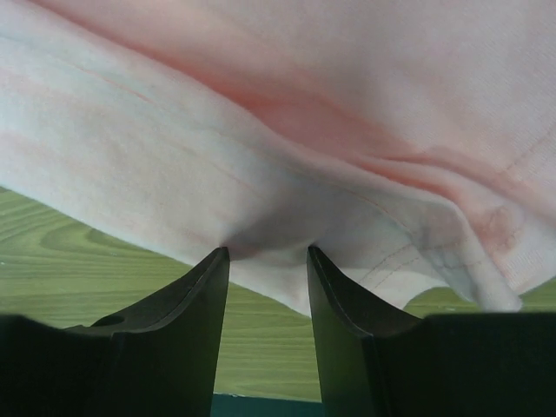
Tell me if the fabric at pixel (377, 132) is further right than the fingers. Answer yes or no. Yes.
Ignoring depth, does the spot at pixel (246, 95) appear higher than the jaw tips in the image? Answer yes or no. Yes.
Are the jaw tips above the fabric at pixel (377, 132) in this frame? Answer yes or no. No.
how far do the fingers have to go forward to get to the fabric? About 0.7 inches.
